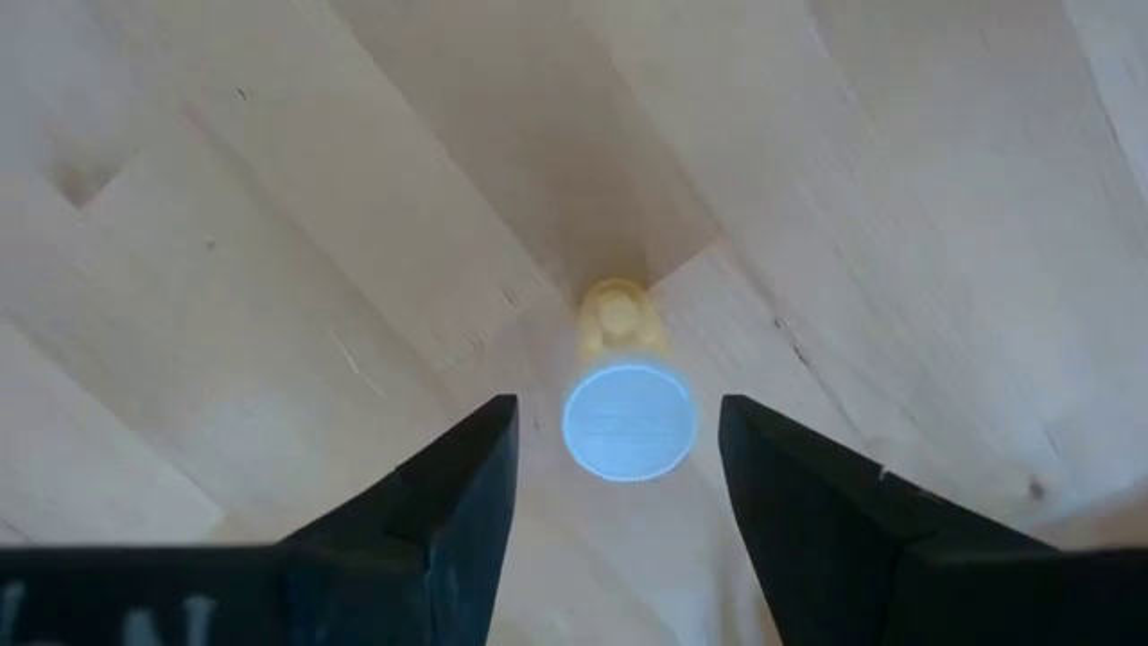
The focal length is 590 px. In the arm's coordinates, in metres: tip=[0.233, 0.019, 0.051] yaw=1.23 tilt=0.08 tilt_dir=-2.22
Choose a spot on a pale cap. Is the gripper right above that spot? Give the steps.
Pale cap: pixel (626, 426)
Where the gripper would land: (625, 418)
Gap right in the picture ≈ 0.001 m
Gap up in the picture ≈ -0.002 m
Picture right, in the arm's axes = (cos(yaw), sin(yaw)) = (cos(1.23), sin(1.23)) = (0.334, 0.942)
Picture up, in the arm's axes = (-sin(yaw), cos(yaw)) = (-0.942, 0.334)
Move = gap right · picture right + gap up · picture up = 0.001 · (0.334, 0.942) + (-0.002) · (-0.942, 0.334) = (0.002, 0.000) m
Target = tip + move = (0.233, 0.019) + (0.002, 0.000) = (0.235, 0.019) m
Length of the move = √(0.002² + 0.000²) = 0.002 m
Lined up (within 0.02 m)? 0.002 < 0.02, so yes
